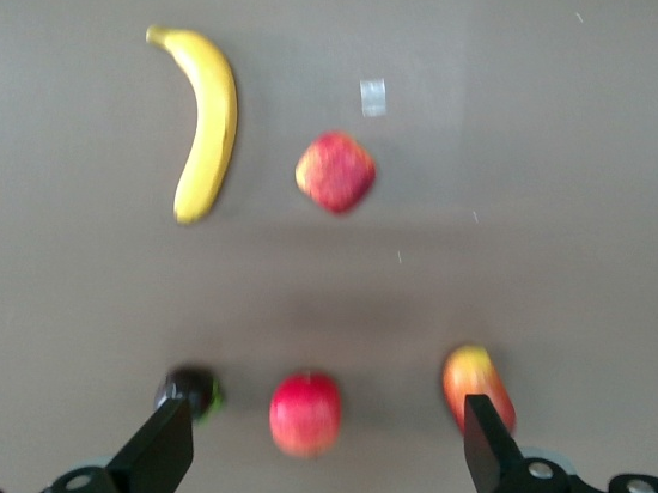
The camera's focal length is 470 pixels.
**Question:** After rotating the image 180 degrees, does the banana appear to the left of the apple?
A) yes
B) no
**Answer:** B

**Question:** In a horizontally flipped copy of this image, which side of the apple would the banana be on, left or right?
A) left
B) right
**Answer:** B

